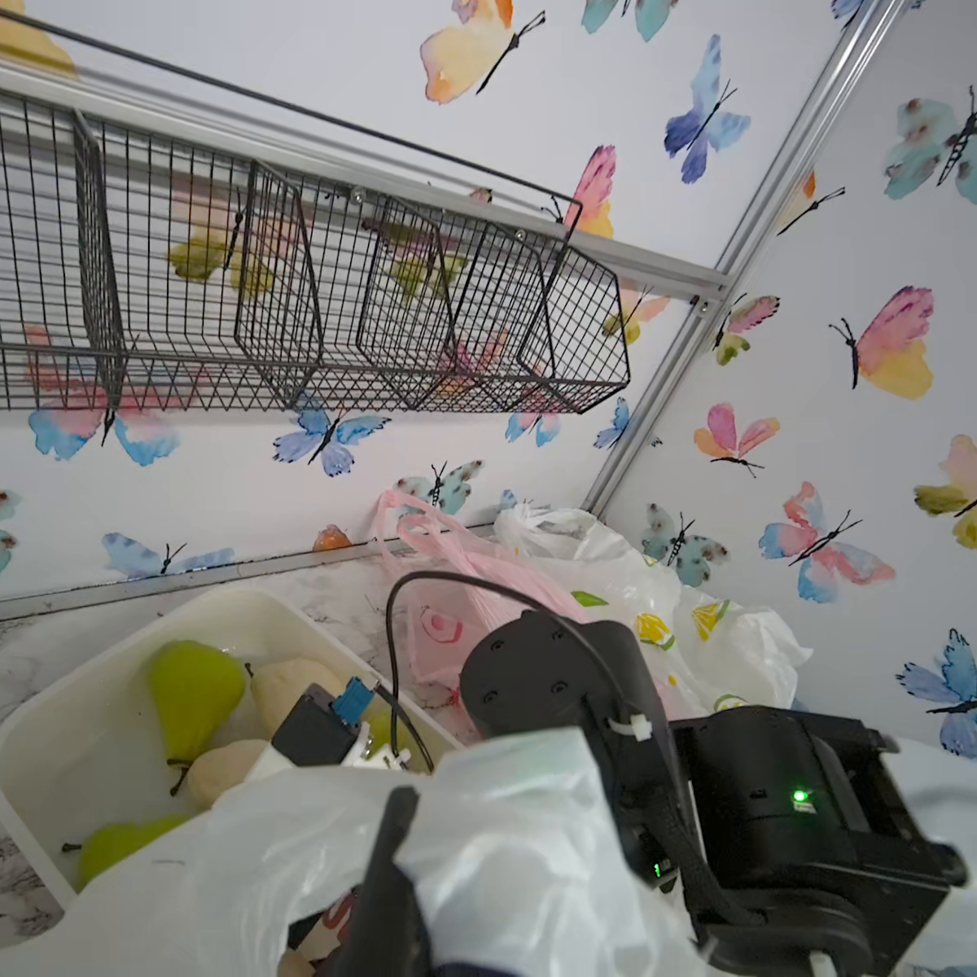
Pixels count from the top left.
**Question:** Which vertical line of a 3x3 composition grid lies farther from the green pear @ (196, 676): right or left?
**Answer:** right

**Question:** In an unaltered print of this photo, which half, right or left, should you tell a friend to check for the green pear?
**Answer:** left

